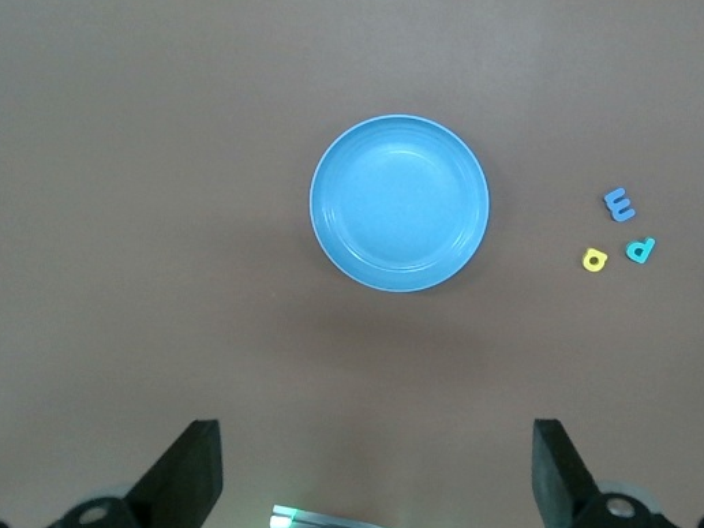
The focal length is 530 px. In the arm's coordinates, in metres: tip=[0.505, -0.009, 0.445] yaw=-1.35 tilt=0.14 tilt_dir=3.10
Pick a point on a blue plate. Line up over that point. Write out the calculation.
Blue plate: at (400, 203)
Going straight down, the gripper lands at: (417, 197)
Gap right in the picture ≈ -0.019 m
Gap up in the picture ≈ -0.007 m
Picture right, in the arm's axes = (cos(yaw), sin(yaw)) = (cos(-1.35), sin(-1.35)) = (0.219, -0.976)
Picture up, in the arm's axes = (-sin(yaw), cos(yaw)) = (0.976, 0.219)
Move = gap right × picture right + gap up × picture up = -0.019 × (0.219, -0.976) + (-0.007) × (0.976, 0.219) = (-0.011, 0.017) m
Target = tip + move = (0.505, -0.009) + (-0.011, 0.017) = (0.494, 0.008) m
Distance to move = √((-0.011)² + 0.017²) = 0.02025 m
Already lined up (within 0.02 m)? 0.02025 ≥ 0.02, so no
